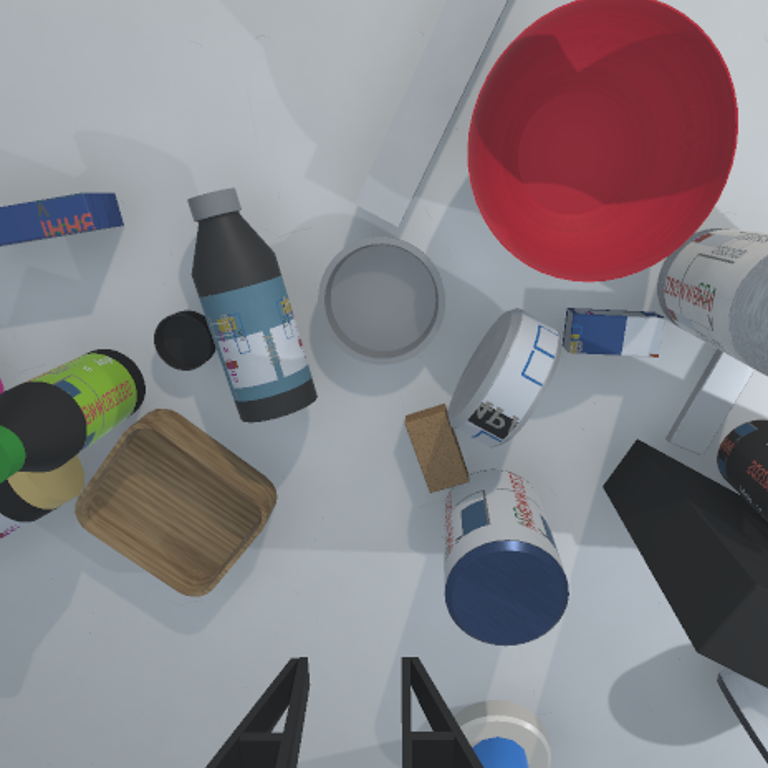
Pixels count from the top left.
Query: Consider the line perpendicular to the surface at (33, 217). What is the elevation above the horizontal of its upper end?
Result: 90°.
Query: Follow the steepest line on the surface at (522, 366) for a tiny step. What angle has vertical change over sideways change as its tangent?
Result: 26°.
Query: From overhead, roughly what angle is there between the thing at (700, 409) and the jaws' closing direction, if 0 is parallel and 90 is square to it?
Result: 68°.
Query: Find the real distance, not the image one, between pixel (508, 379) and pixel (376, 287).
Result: 12.1 cm.
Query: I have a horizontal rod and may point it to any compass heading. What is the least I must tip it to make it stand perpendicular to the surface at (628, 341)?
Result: 90°.
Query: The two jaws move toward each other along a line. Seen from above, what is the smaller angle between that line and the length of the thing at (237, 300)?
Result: 77°.
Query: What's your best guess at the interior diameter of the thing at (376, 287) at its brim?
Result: 7.5 cm.
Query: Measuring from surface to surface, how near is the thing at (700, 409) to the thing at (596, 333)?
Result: 4.2 cm.
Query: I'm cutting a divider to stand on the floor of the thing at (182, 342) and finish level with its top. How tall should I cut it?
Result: 1.2 cm.
